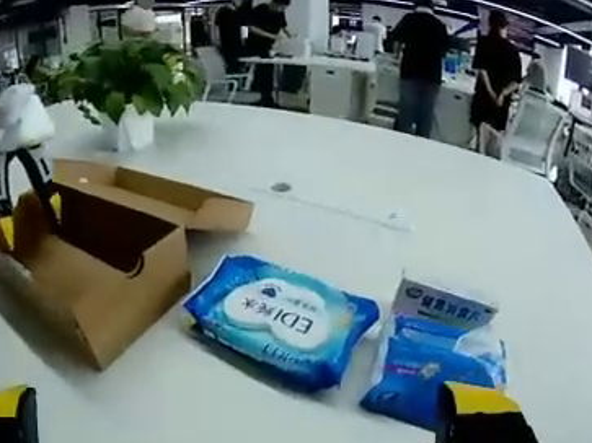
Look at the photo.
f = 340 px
From this vantage point, how far off is the potted plant seen at (121, 77)? Round it. Answer: roughly 67 cm
distance from camera to the spot at pixel (66, 355)? Round it. Answer: roughly 28 cm
Distance from camera: which is greater, the spot at pixel (297, 70) or the spot at pixel (472, 295)? Answer: the spot at pixel (297, 70)
How far back from the spot at pixel (297, 266) is the spot at pixel (287, 49) along the optical axis? Round it. Answer: roughly 323 cm
Let me know the depth of the spot at pixel (268, 173). Round it. Answer: roughly 70 cm
Could you estimate how far the spot at pixel (157, 318) is from the camera? Round it. Answer: roughly 34 cm
Based on this photo, what's the distance between the potted plant seen at (121, 77) and the spot at pixel (297, 266)? Round it. Answer: roughly 60 cm
